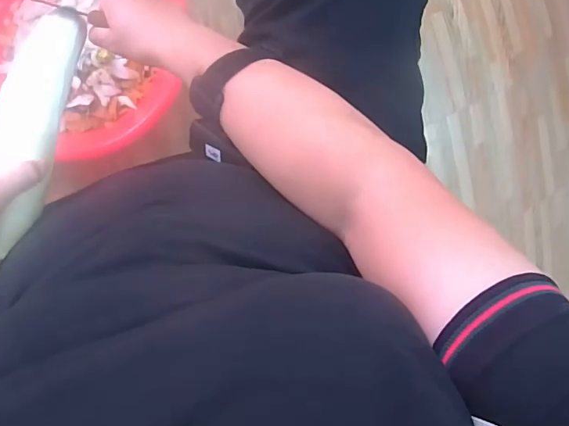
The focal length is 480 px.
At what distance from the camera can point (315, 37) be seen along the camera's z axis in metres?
0.336

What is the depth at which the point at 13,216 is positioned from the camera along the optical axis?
34.2 cm

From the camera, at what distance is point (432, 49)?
0.838 metres

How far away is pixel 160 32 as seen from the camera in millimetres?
360

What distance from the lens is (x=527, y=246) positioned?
1.062m

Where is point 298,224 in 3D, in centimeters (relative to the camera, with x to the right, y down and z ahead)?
(0.9, 0.7, 31.0)

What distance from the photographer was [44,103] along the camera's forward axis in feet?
1.196

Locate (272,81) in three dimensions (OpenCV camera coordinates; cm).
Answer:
(-0.7, -8.6, 31.1)

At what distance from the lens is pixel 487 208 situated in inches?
38.49

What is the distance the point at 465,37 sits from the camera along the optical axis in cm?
86.1

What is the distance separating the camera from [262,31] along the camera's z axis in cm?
35.8
